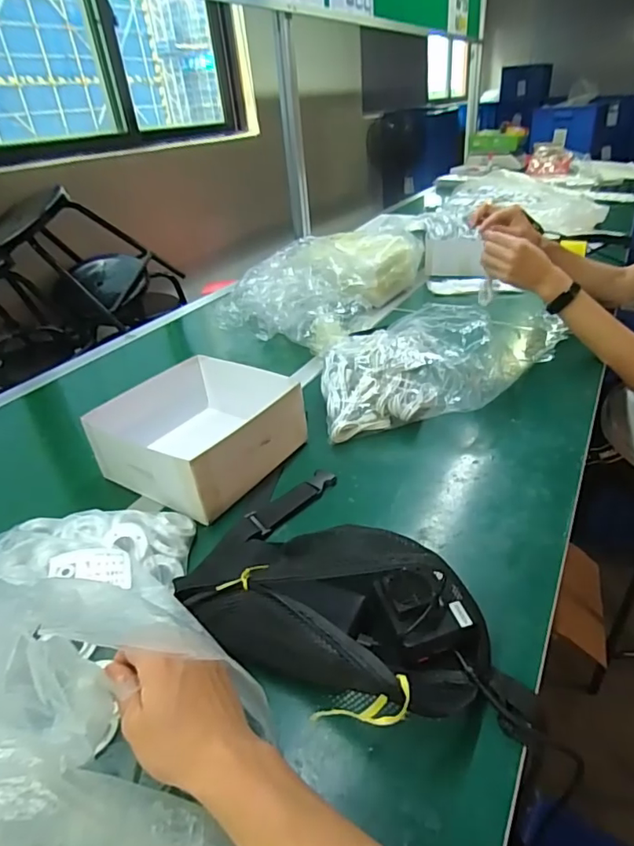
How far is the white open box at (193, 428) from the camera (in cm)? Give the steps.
Edges: (108, 480), (297, 380)
Actual size ≈ 28.7 cm
Size in pixels = sqrt((297 - 108)^2 + (480 - 380)^2) = 214 px
Focal length ≈ 510 px
Distance = focal length * actual size / size in pixels = 510 * 28.7 / 214 = 68.4 cm
